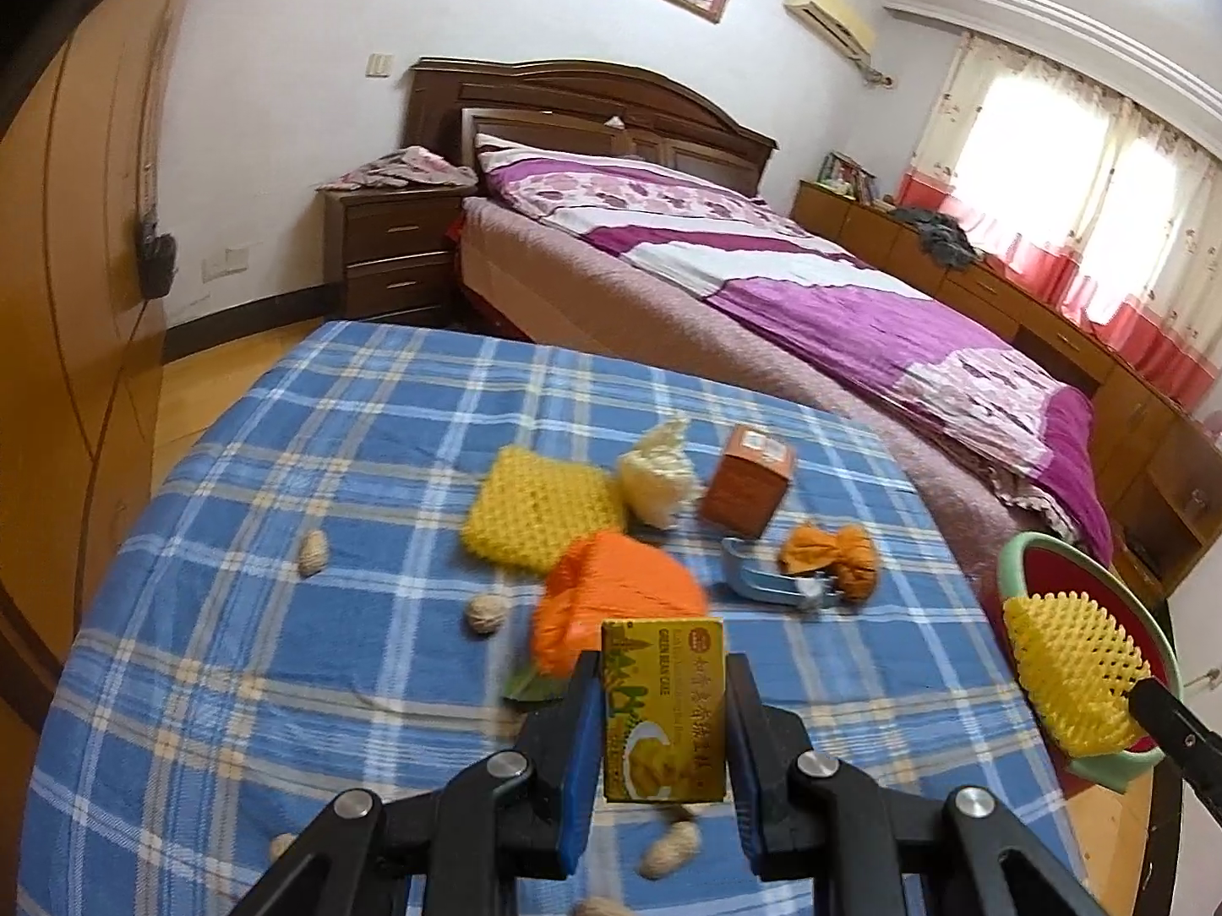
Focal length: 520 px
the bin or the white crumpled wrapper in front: The white crumpled wrapper.
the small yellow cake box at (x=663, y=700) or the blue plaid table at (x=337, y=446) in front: The small yellow cake box.
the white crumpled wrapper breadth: 0.044 metres.
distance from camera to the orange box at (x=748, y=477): 0.302 metres.
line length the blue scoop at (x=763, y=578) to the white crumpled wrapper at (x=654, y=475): 0.084 metres.
